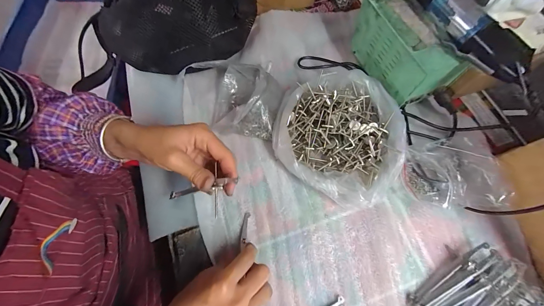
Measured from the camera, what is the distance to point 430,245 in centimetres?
31.5

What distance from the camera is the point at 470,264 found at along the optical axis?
28.8cm

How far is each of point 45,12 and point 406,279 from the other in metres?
1.030

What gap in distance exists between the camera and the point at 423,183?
1.107 ft

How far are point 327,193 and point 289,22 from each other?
321 millimetres

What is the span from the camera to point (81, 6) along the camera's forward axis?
704 millimetres

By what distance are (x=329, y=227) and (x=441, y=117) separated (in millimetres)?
242

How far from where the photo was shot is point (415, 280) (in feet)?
0.988

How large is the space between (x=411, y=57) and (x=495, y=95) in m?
0.204

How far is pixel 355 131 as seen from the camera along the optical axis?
0.343m

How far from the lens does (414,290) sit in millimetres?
297

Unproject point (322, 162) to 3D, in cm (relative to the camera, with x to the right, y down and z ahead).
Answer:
(7.3, 1.3, 34.9)

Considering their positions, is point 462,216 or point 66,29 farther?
point 66,29

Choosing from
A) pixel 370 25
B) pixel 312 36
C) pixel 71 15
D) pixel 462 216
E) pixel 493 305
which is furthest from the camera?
pixel 71 15

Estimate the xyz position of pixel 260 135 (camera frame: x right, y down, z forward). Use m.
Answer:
(-0.018, -0.027, 0.367)

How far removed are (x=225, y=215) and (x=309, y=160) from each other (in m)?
0.141

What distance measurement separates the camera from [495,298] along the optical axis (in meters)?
0.276

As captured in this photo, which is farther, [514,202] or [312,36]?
[312,36]

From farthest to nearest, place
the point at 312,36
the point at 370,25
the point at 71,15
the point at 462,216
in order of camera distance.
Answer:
the point at 71,15, the point at 312,36, the point at 370,25, the point at 462,216

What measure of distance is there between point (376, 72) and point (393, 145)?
0.134 metres

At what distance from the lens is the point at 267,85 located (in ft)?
1.215

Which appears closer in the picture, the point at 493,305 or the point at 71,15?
the point at 493,305

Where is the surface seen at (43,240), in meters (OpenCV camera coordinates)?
(-0.222, 0.085, 0.234)
